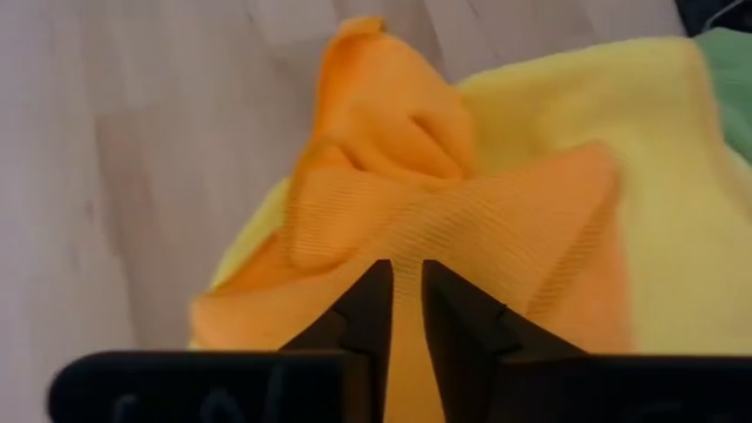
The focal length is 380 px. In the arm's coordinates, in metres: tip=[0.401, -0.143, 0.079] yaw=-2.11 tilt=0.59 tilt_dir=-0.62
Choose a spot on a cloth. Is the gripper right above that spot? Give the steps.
Cloth: at (724, 45)
Where the gripper would land: (390, 293)
Gap right in the image ≈ 0.157 m
Gap up in the image ≈ 0.114 m
Image right, in the arm's axes = (cos(yaw), sin(yaw)) = (cos(-2.11), sin(-2.11)) = (-0.513, -0.858)
Image up, in the arm's axes = (-sin(yaw), cos(yaw)) = (0.858, -0.513)
Move = gap right × image right + gap up × image up = 0.157 × (-0.513, -0.858) + 0.114 × (0.858, -0.513) = (0.017, -0.193) m
Goal = tip + move = (0.401, -0.143) + (0.017, -0.193) = (0.418, -0.336) m
Length of the move = √(0.017² + (-0.193)²) = 0.194 m
Lined up (within 0.02 m)? 0.194 ≥ 0.02, so no
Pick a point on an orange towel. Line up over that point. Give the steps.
Orange towel: at (393, 201)
Where the gripper would land: (390, 293)
Gap right in the image ≈ -0.005 m
Gap up in the image ≈ 0.027 m
Image right, in the arm's axes = (cos(yaw), sin(yaw)) = (cos(-2.11), sin(-2.11)) = (-0.513, -0.858)
Image up, in the arm's axes = (-sin(yaw), cos(yaw)) = (0.858, -0.513)
Move = gap right × image right + gap up × image up = -0.005 × (-0.513, -0.858) + 0.027 × (0.858, -0.513) = (0.026, -0.010) m
Goal = tip + move = (0.401, -0.143) + (0.026, -0.010) = (0.427, -0.153) m
Length of the move = √(0.026² + (-0.010)²) = 0.028 m
Already lined up (within 0.02 m)? 0.028 ≥ 0.02, so no
